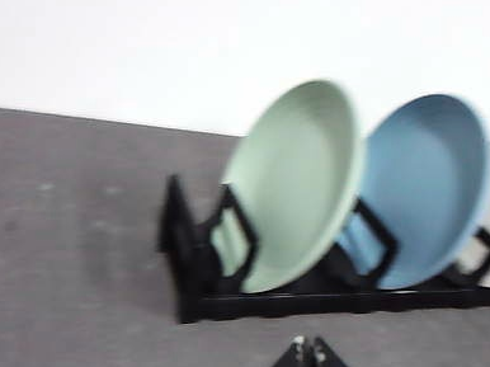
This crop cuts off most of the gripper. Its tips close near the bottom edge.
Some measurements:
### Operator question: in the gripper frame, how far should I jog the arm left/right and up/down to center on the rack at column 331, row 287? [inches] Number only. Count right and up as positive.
(0.9, -6.8)

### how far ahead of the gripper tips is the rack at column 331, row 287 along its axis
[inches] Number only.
16.0

